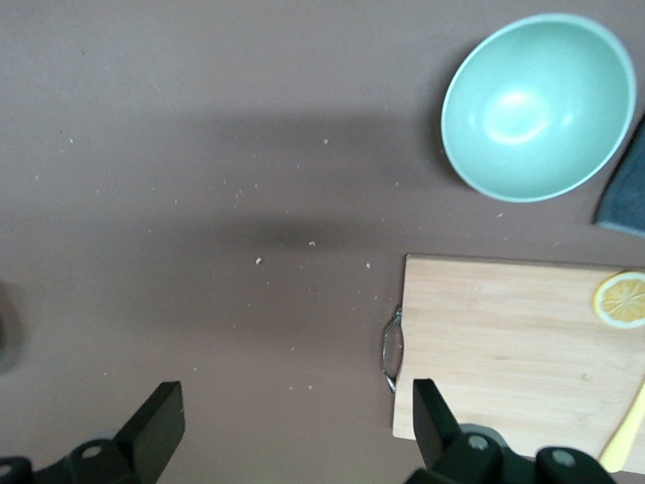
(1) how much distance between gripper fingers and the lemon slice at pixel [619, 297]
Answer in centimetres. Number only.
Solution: 35.0
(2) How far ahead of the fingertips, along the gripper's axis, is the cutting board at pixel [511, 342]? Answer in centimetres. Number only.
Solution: 23.0
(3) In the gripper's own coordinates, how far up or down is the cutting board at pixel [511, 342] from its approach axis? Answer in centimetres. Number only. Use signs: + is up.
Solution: -7.0
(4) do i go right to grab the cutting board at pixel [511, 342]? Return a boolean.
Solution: true
